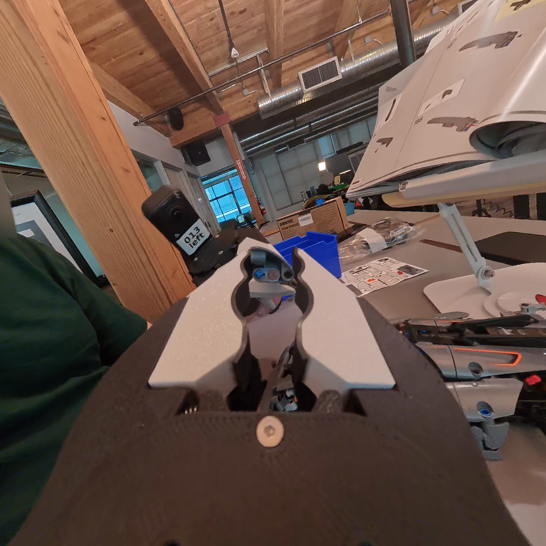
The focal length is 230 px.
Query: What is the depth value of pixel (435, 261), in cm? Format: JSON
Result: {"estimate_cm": 46.0}
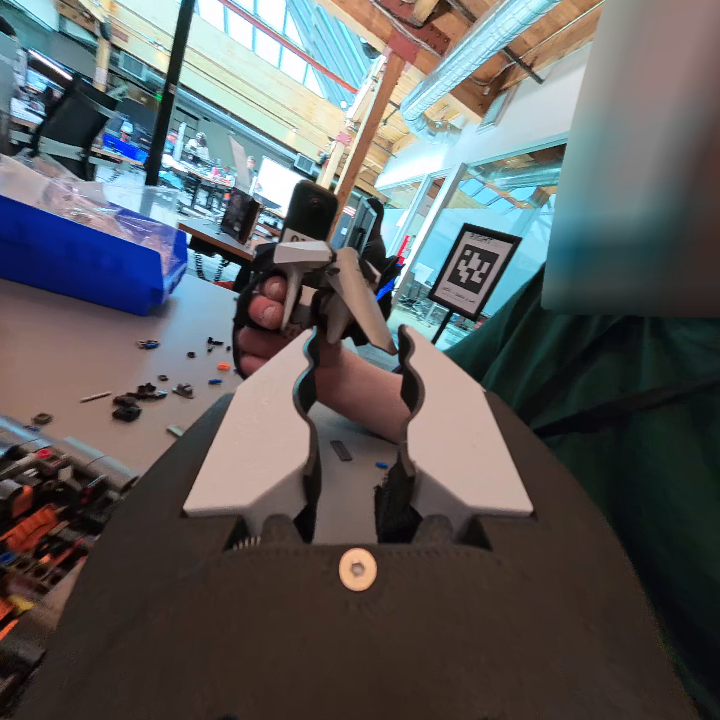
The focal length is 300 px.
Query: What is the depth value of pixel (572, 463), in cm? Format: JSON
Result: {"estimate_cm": 27.3}
